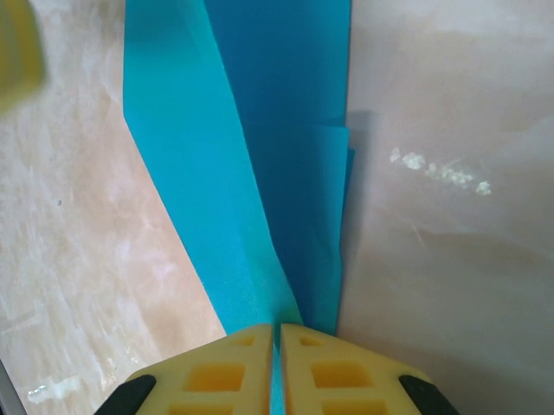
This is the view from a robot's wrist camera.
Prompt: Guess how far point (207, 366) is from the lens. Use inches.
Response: about 2.8 inches

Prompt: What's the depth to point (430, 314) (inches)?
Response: about 2.8 inches

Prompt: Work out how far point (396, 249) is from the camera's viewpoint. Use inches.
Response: about 3.0 inches

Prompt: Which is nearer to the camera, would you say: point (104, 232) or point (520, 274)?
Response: point (520, 274)

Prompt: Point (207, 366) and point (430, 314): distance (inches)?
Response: about 1.9 inches

